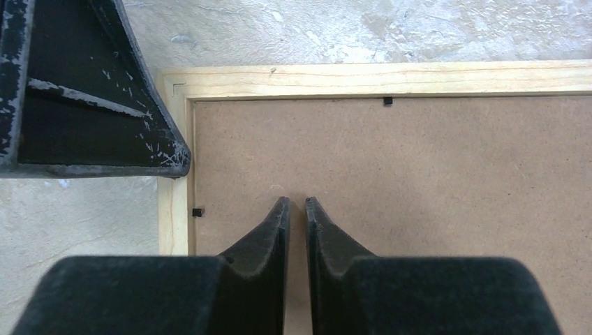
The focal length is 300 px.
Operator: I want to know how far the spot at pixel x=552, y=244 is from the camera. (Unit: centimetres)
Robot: 15.3
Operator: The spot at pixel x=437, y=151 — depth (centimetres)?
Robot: 15.3
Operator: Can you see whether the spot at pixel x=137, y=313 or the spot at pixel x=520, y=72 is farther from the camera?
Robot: spot at pixel x=520, y=72
